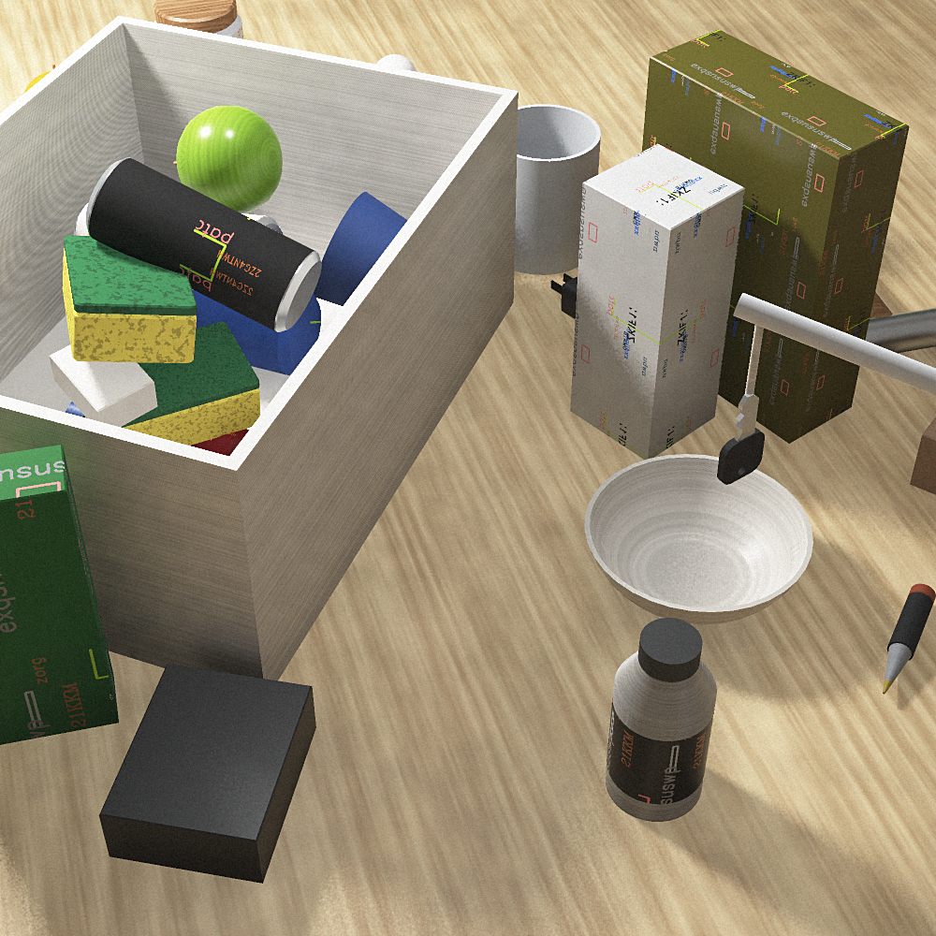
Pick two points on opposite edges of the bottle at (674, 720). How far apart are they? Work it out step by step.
Real size ≈ 4.9 cm
Opposite edges: (611, 712), (711, 726)
Apparent size = √((711 − 611)² + (726 − 712)²) = 101 px
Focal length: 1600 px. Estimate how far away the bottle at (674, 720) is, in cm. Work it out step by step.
Distance from the camera = focal length × real size ÷ apparent size = 1600 × 4.9 ÷ 101 = 77.6 cm
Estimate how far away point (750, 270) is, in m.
1.004
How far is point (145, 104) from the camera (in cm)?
116.3
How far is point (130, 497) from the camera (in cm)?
81.6
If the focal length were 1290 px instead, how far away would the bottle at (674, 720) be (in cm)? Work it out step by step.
Distance from the camera = focal length × real size ÷ apparent size = 1290 × 4.9 ÷ 101 = 62.6 cm
